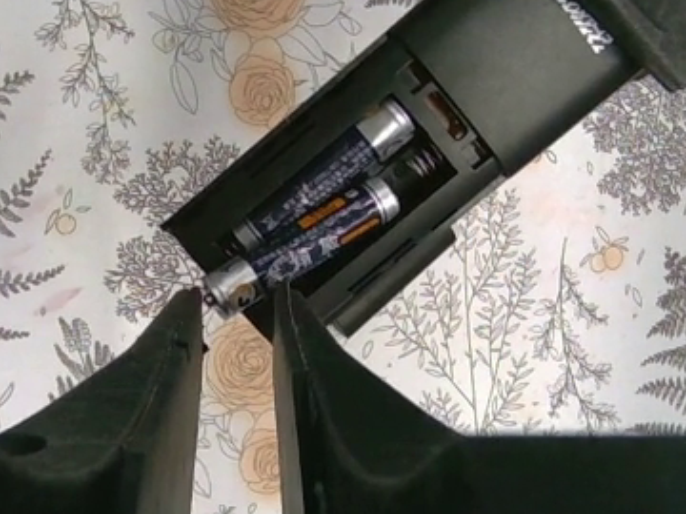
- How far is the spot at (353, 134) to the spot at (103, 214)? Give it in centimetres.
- 15.3 cm.
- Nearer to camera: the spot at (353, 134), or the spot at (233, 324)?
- The spot at (353, 134).
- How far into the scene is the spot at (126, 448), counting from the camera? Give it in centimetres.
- 7.1 cm.
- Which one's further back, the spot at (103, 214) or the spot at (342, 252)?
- The spot at (103, 214).
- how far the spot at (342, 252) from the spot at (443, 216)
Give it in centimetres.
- 2.2 cm.
